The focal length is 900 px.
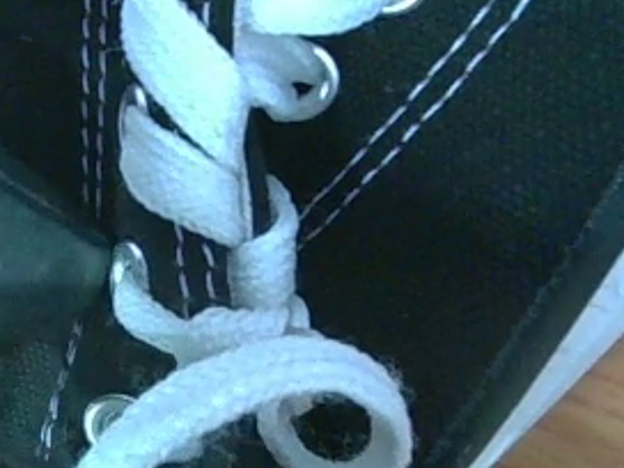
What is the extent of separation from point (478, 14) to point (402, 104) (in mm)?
11

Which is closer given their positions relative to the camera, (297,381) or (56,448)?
(297,381)

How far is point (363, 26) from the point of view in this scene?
3.60 inches

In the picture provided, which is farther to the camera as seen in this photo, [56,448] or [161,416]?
[56,448]

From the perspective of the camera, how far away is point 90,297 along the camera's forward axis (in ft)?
0.333

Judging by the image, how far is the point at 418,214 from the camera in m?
0.092

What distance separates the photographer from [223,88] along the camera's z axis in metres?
0.084

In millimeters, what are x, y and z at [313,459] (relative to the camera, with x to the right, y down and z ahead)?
(0, 22, 90)

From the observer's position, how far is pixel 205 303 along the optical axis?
9.0 cm

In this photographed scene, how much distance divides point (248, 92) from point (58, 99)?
29 millimetres

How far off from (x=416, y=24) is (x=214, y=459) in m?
0.046

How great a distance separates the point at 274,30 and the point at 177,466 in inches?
1.64

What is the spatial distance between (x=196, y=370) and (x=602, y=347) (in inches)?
1.62

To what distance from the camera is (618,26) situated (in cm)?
8.2

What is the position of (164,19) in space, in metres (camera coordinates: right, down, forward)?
(-0.014, -0.021, 0.085)

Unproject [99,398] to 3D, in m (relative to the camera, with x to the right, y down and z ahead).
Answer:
(-0.024, 0.018, 0.101)

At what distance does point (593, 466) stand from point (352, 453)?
0.111ft

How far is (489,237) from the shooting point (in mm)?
90

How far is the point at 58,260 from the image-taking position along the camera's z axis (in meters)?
0.098

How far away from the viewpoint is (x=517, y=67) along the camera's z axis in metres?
0.087
